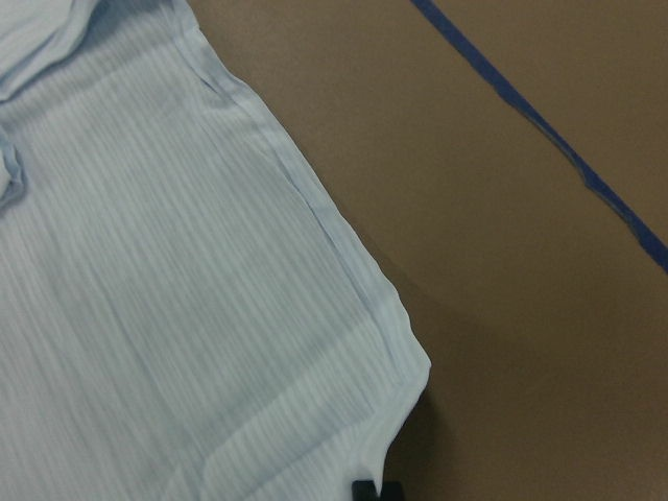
- I want to know how far pixel 405,45 is from the camera. No need to be exact.
- 29 cm
- Need depth of pixel 29,366 from the camera. No need to be exact.
- 26 cm
- I'd like the distance from the camera to pixel 353,36. No need to be exact.
- 29 cm
- How far off is pixel 357,428 from whoever took this picture? No need to be exact.
- 24 cm
- Find the distance between pixel 405,45 and pixel 357,428. No need to be exact.
- 22 cm
- Calculate the distance from pixel 440,279 to pixel 198,284. No need to be exact.
- 13 cm
- distance from camera to pixel 440,279? No need to be exact.
- 26 cm
